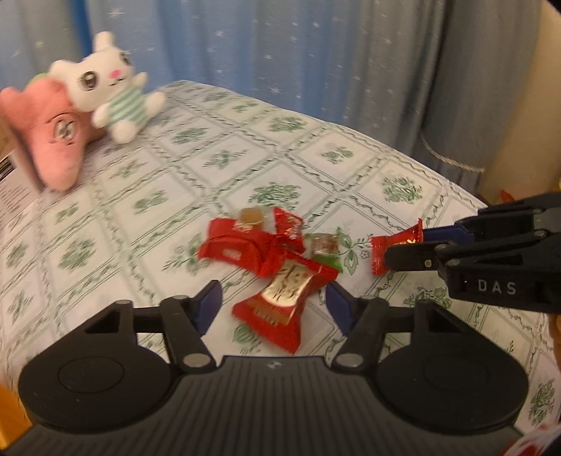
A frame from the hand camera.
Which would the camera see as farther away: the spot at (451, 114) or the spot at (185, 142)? The spot at (451, 114)
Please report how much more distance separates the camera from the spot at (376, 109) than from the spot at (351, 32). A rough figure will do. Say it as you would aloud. Twenty-four centimetres
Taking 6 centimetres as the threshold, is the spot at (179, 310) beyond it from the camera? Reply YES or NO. YES
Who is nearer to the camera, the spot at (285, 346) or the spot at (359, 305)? The spot at (359, 305)
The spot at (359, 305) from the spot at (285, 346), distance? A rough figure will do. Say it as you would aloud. Eight centimetres
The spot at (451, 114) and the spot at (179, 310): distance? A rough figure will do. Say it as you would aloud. One hundred sixteen centimetres
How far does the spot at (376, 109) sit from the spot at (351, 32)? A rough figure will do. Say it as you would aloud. Thirty-five centimetres
